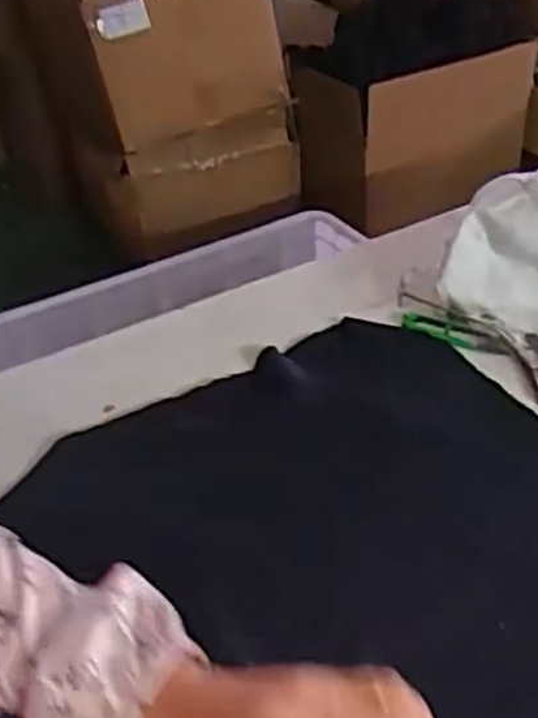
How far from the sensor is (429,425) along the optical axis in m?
0.679

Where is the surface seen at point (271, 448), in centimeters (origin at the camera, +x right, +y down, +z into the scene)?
(0.2, 7.1, 68.8)

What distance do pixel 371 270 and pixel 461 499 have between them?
13.17 inches

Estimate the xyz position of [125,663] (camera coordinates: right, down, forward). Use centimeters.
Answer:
(-6.0, 12.7, 36.2)

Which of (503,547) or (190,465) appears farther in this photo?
(190,465)

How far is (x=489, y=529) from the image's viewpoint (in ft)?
1.958

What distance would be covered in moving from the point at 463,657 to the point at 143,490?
27.4 cm

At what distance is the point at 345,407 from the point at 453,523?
157mm

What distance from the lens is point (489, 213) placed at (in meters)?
0.758

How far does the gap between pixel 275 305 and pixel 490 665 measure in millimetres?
429

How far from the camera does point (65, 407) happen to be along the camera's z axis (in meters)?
0.770

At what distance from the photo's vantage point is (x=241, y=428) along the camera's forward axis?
27.76 inches

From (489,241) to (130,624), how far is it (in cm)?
51.3

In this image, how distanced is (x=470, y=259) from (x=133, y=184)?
148.5 centimetres

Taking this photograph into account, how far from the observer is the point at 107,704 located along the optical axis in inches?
13.80

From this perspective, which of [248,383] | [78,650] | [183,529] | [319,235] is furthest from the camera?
[319,235]

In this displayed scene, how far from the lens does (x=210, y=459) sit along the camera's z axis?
688 mm

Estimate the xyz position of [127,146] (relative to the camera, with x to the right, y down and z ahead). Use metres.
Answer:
(-0.310, -0.462, 2.003)

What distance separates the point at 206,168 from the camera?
2074 mm

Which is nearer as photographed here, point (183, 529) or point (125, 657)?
point (125, 657)

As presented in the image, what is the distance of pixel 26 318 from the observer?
1.276 metres

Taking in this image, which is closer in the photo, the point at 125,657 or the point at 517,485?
the point at 125,657

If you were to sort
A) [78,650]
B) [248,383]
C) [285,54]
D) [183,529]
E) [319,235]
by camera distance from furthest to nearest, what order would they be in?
1. [285,54]
2. [319,235]
3. [248,383]
4. [183,529]
5. [78,650]
